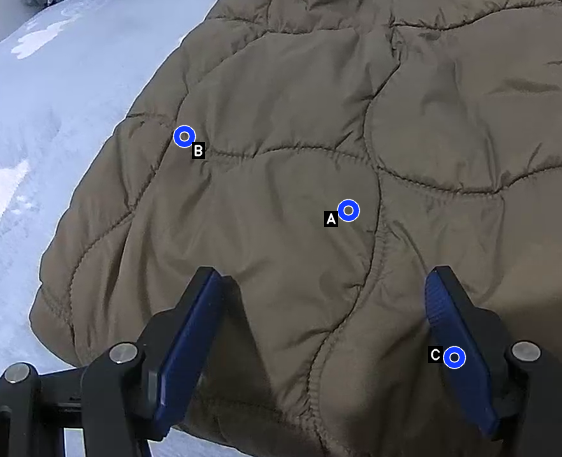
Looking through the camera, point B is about 16.7 centimetres away.
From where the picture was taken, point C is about 8.2 centimetres away.
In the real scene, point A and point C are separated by 6.5 centimetres, point to point.
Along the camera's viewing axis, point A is 13.3 centimetres out.
